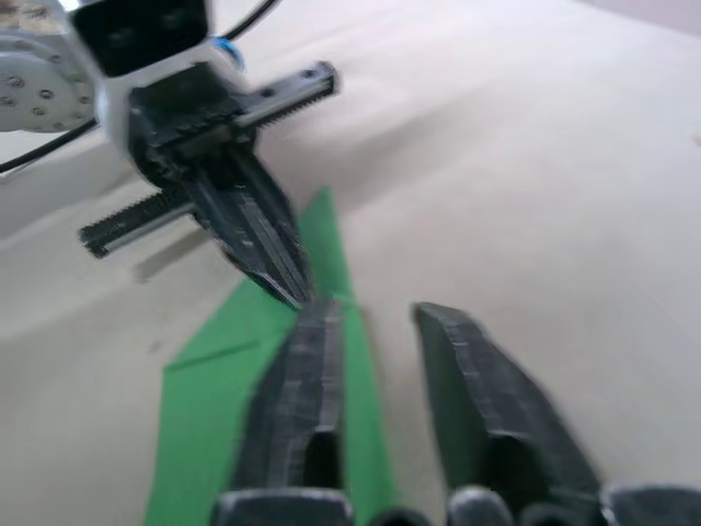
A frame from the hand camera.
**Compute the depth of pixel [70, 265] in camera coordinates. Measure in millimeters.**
204 mm

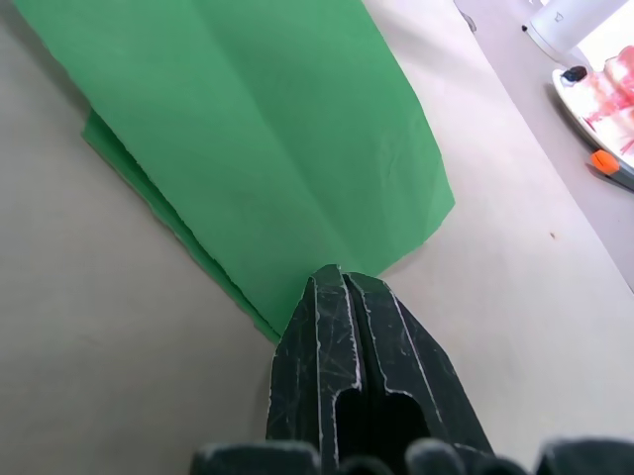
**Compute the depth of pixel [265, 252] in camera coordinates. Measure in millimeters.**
98 mm

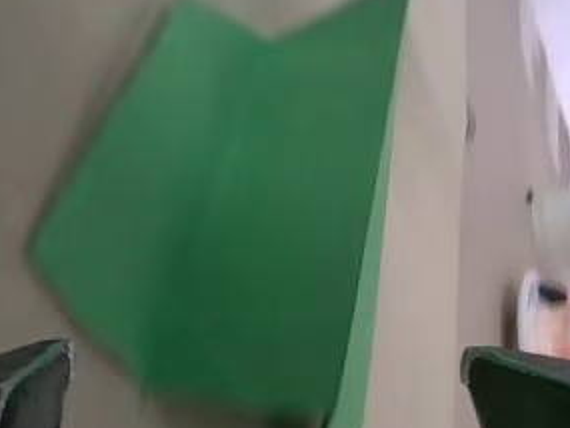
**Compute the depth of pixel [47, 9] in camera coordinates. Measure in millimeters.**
124 mm

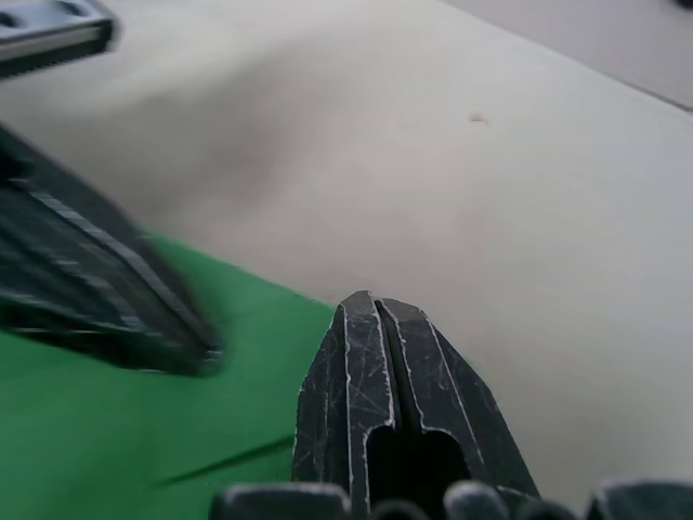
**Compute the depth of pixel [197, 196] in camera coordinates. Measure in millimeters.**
120 mm

